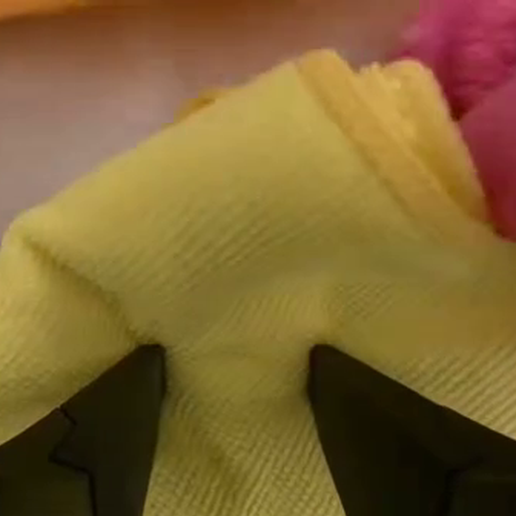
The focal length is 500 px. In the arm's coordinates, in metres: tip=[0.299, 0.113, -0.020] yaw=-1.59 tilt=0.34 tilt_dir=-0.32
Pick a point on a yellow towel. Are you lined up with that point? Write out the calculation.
Yellow towel: at (281, 232)
Where the gripper would land: (244, 363)
Gap right in the image ~ 0.002 m
Gap up in the image ~ 0.027 m
Image right, in the arm's axes = (cos(yaw), sin(yaw)) = (cos(-1.59), sin(-1.59)) = (-0.019, -1.000)
Image up, in the arm's axes = (-sin(yaw), cos(yaw)) = (1.000, -0.019)
Move = gap right * image right + gap up * image up = 0.002 * (-0.019, -1.000) + 0.027 * (1.000, -0.019) = (0.027, -0.003) m
New position = tip + move = (0.299, 0.113) + (0.027, -0.003) = (0.326, 0.110) m
Length of the move = sqrt(0.027**2 + (-0.003)**2) = 0.027 m
Lined up (within 0.02 m)? 0.027 >= 0.02, so no
